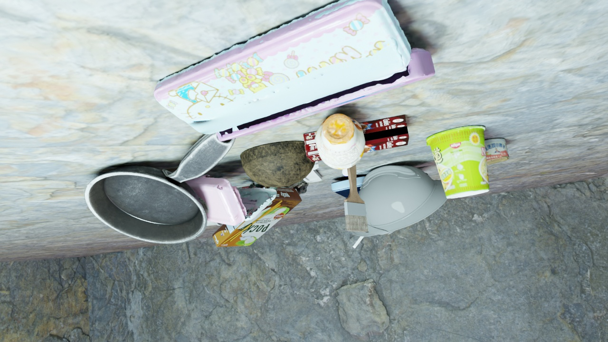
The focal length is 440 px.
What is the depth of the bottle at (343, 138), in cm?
53.8
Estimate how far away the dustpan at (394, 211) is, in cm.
115.5
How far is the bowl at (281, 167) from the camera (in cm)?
68.9
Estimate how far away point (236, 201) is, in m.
0.704
